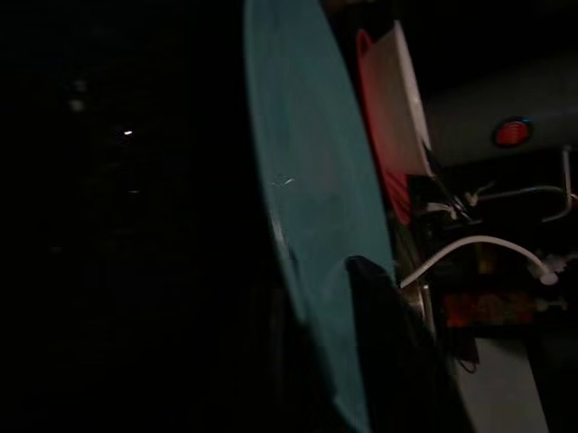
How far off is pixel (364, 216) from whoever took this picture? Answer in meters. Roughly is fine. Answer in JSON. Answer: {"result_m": 0.25}
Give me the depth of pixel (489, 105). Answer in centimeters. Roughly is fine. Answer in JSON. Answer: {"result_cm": 47}
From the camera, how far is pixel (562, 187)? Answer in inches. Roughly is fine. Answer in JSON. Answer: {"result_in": 25}
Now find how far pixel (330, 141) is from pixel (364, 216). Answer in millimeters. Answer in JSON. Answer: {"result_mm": 64}
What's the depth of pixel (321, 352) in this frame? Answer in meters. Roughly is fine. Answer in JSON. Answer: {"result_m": 0.08}
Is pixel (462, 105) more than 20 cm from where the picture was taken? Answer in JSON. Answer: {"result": true}
